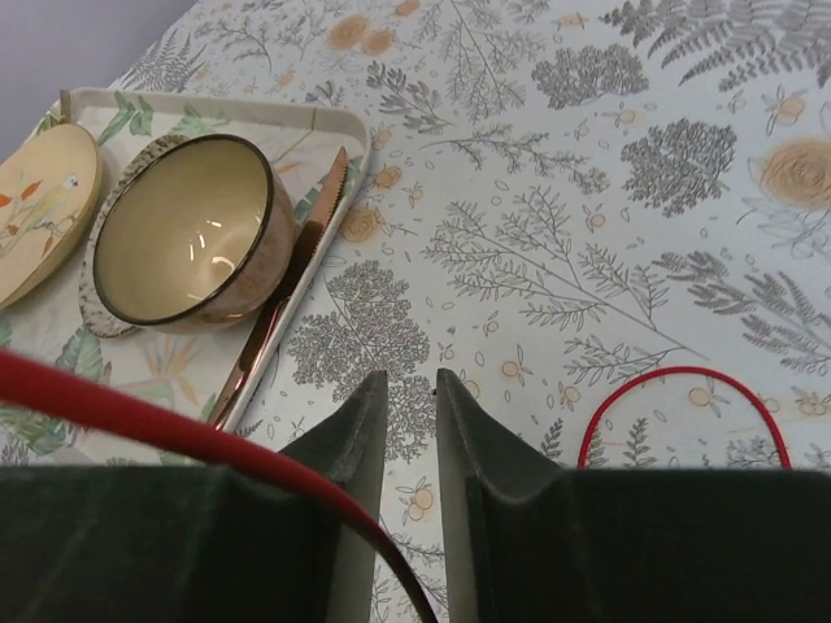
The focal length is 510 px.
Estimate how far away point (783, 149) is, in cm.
25.9
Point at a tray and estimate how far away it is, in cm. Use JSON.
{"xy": [177, 373], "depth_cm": 34.6}
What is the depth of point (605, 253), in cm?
27.3
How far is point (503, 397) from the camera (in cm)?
26.4
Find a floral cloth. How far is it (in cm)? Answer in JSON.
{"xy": [592, 207], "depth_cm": 28.7}
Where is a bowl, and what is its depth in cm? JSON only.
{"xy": [195, 243], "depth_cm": 35.4}
